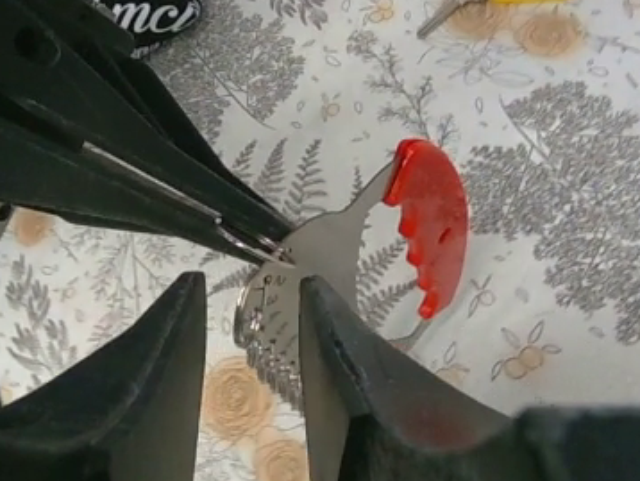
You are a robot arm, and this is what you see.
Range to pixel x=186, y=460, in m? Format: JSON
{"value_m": 0.116}

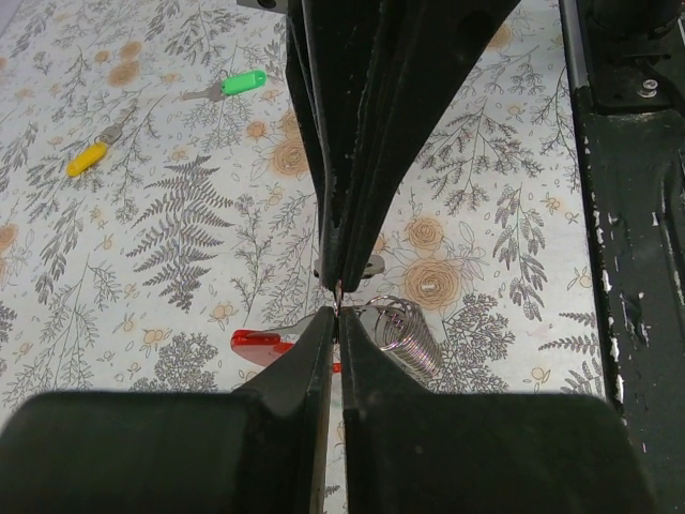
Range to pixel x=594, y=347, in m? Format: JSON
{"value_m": 0.262}

